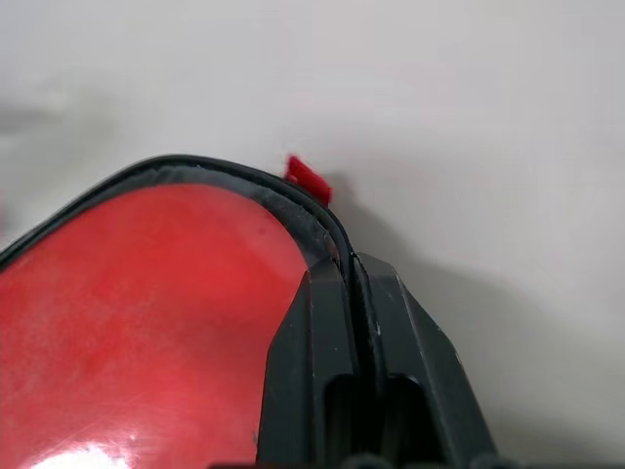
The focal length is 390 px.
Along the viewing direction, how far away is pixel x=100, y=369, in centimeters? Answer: 10.9 cm
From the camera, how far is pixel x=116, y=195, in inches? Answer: 5.8 in
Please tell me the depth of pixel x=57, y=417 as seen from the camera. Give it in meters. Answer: 0.107 m
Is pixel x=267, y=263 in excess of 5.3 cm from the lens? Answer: Yes
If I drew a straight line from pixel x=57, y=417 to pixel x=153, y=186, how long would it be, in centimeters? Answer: 7.9 cm
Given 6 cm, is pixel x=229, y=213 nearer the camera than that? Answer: No
